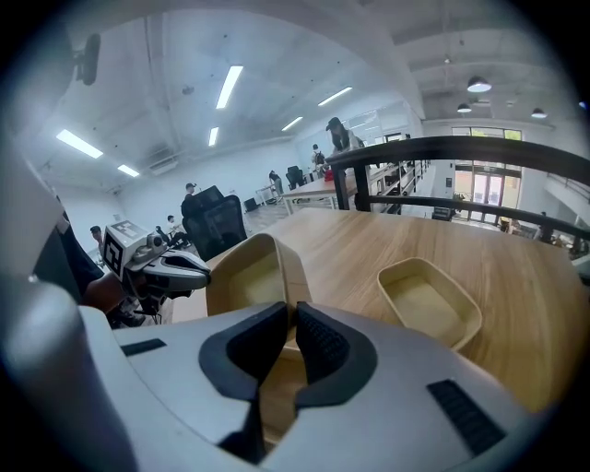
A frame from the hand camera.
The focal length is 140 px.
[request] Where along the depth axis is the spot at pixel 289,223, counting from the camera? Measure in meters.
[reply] The camera is 0.720 m from the spot at pixel 289,223.
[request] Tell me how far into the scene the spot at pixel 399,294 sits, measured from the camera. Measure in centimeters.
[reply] It's roughly 20.7 cm from the lens.
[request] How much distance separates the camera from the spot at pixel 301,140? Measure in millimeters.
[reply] About 5651 mm.
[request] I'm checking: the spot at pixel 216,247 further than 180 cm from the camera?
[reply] No
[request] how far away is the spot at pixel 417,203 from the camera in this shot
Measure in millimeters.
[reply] Depth: 467 mm.
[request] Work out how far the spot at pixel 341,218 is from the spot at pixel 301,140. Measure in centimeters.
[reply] Best guess: 658.1 cm.
